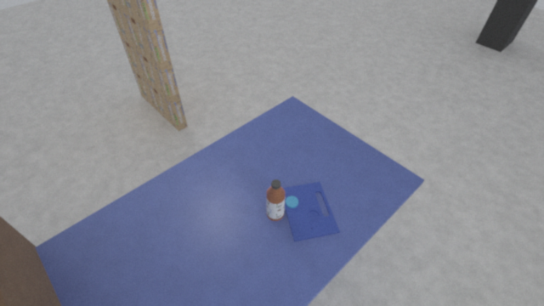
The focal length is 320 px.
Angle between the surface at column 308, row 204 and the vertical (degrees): 90
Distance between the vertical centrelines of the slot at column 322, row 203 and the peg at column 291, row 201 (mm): 109
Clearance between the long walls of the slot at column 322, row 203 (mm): 24
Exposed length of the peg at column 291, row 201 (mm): 9
